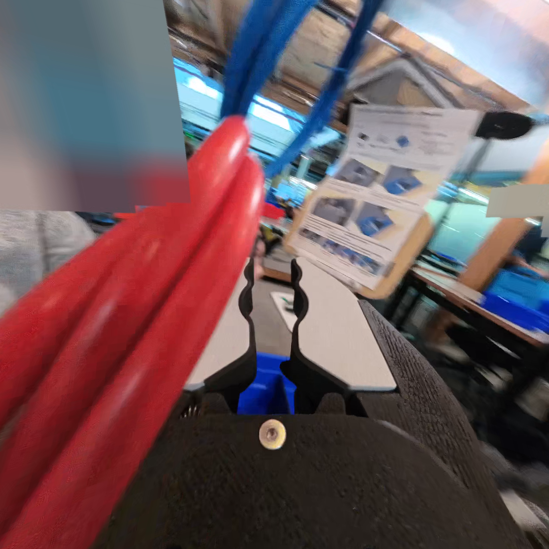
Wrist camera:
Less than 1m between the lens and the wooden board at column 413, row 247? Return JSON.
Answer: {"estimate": true}
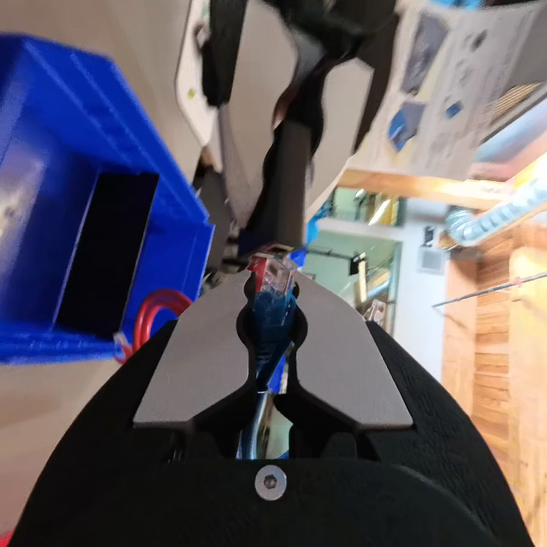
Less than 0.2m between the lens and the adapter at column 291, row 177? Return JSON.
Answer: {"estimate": true}
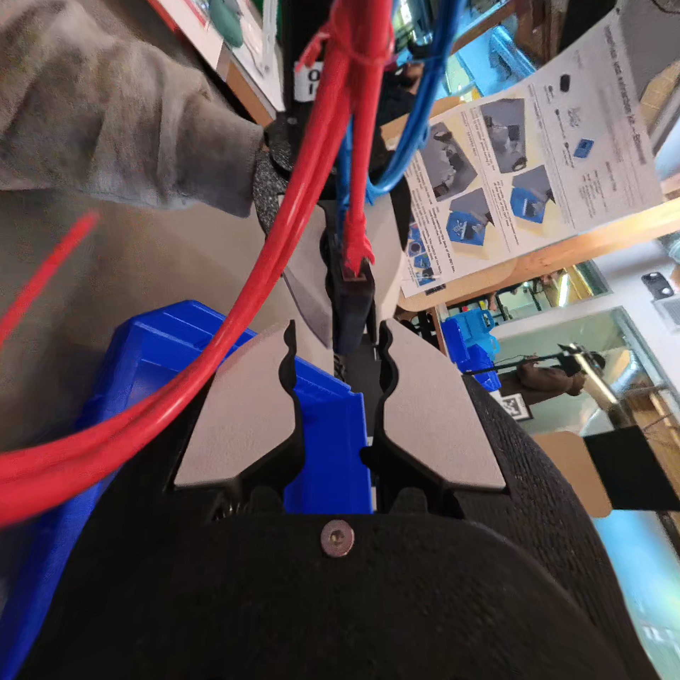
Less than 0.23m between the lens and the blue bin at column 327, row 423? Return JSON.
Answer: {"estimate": false}
